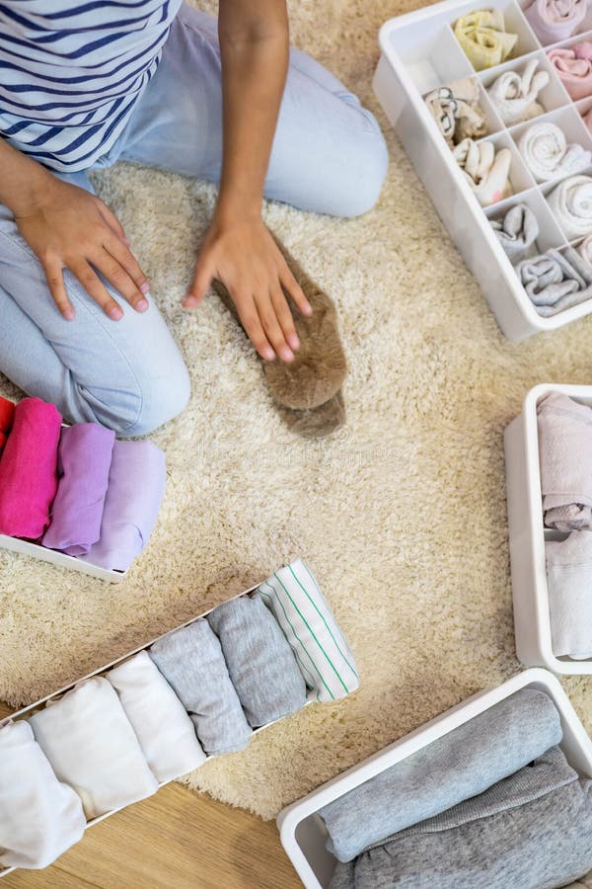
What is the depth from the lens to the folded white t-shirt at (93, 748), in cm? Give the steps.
Edges: (66, 694), (119, 808)
True span across the line of sight ~ 14.6 cm
Span in the image = sqrt((119 - 66)**2 + (808 - 694)**2) = 126 px
Focal length ~ 800 px
Depth = focal length * true span / span in the image = 800 * 14.6 / 126 = 92.7 cm
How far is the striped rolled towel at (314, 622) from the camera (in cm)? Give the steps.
Edges: (277, 570), (345, 697)
True span across the line of sight ~ 17.8 cm
Span in the image = sqrt((345 - 277)**2 + (697 - 570)**2) = 144 px
Depth = focal length * true span / span in the image = 800 * 17.8 / 144 = 98.9 cm
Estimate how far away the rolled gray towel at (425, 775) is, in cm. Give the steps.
Edges: (329, 841), (557, 709)
True span across the line of sight ~ 32.6 cm
Span in the image = sqrt((557 - 329)**2 + (841 - 709)**2) = 263 px
Depth = focal length * true span / span in the image = 800 * 32.6 / 263 = 99.2 cm
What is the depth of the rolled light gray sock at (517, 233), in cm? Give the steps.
Edges: (505, 211), (530, 253)
True span across the line of sight ~ 7.1 cm
Span in the image = sqrt((530 - 505)**2 + (253 - 211)**2) = 49 px
Depth = focal length * true span / span in the image = 800 * 7.1 / 49 = 115.9 cm
